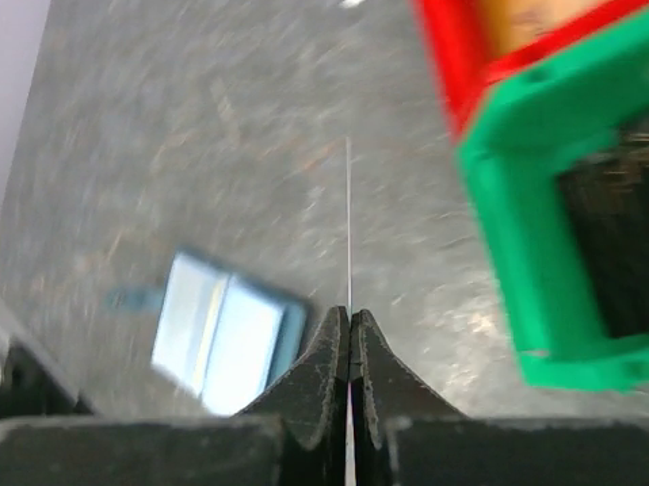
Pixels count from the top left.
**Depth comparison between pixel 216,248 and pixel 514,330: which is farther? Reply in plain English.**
Of the pair pixel 216,248 and pixel 514,330, the one farther out is pixel 216,248.

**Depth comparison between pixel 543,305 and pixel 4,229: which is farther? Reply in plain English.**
Of the pair pixel 543,305 and pixel 4,229, the one farther out is pixel 4,229.

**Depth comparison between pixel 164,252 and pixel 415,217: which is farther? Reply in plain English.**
Of the pair pixel 164,252 and pixel 415,217, the one farther out is pixel 164,252.

